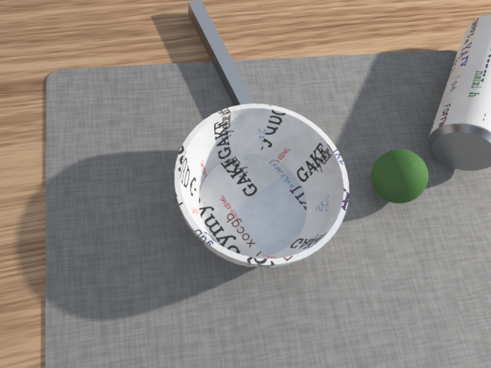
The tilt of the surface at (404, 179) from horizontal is 36 deg.
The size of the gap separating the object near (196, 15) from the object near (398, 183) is 4 inches.
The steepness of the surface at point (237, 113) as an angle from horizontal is 84 deg.
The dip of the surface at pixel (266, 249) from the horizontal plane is 0 deg.
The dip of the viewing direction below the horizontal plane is 65 deg.
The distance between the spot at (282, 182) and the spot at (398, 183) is 3 inches.
